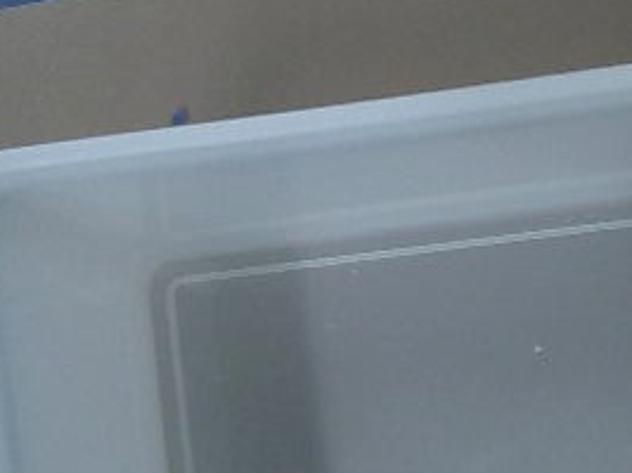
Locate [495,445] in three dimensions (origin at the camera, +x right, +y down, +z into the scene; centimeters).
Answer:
(4.8, 5.6, 29.1)

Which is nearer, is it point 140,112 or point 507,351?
point 507,351

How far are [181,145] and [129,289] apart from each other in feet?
0.35

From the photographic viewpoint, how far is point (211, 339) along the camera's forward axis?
0.30 meters

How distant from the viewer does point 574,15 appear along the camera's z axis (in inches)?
11.88

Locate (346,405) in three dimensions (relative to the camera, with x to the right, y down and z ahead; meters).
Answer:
(0.008, 0.046, 0.297)

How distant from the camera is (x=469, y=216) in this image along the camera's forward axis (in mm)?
298

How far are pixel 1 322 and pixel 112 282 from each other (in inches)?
3.22

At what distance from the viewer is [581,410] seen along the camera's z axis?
289 mm

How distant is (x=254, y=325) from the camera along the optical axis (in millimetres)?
303

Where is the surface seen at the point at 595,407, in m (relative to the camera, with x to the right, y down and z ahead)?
(0.074, 0.045, 0.288)

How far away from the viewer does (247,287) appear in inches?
12.00

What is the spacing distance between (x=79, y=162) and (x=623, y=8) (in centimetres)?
16.4

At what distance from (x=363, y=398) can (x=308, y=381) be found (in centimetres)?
1.6

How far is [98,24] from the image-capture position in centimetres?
32.1

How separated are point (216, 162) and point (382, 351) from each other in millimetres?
102

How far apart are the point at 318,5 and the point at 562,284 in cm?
10.3

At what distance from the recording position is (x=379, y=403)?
296mm

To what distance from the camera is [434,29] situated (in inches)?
12.06
